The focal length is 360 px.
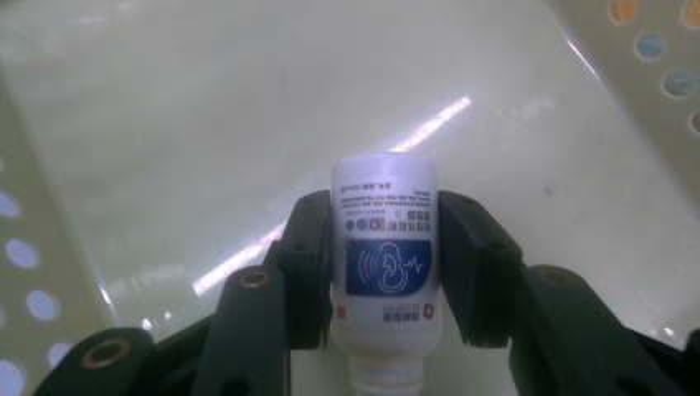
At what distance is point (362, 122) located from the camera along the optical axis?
0.128 metres

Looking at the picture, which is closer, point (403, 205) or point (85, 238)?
point (403, 205)

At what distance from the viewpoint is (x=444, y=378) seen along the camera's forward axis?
0.116 m

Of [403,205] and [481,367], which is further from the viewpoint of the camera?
[481,367]

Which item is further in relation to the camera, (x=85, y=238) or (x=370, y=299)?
(x=85, y=238)

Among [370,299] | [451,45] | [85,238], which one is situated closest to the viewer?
[370,299]

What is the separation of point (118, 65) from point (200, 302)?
8.8 centimetres

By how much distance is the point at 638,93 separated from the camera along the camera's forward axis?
0.127 meters

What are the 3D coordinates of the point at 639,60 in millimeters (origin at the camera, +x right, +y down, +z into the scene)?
(99, -47, 122)

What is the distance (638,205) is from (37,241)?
19.4cm

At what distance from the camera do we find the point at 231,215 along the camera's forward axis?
0.120 metres

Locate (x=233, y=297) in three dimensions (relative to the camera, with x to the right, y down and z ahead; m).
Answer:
(-0.020, 0.017, 0.063)

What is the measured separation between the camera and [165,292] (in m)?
0.113

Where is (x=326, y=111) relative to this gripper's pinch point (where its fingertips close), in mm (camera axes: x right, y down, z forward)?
(-18, -38, 14)

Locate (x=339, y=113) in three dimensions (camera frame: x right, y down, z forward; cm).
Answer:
(-0.4, -3.0, 12.8)

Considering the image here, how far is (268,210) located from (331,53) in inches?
2.43

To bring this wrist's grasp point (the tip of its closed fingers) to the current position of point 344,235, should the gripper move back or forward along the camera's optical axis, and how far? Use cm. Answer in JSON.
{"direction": "back", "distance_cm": 3.2}

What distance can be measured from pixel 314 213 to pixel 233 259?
0.154 feet

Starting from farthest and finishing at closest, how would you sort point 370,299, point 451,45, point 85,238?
point 451,45
point 85,238
point 370,299

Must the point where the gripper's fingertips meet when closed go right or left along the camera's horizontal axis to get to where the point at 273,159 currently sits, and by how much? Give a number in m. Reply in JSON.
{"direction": "left", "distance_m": 0.036}

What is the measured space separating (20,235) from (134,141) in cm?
4.2

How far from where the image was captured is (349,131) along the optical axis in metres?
0.127

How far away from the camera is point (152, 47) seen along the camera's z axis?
0.419 ft

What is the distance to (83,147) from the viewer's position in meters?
0.120

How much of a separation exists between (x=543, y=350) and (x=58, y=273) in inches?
4.82

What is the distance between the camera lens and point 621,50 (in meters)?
0.125

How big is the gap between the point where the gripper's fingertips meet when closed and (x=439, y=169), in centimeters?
3.1
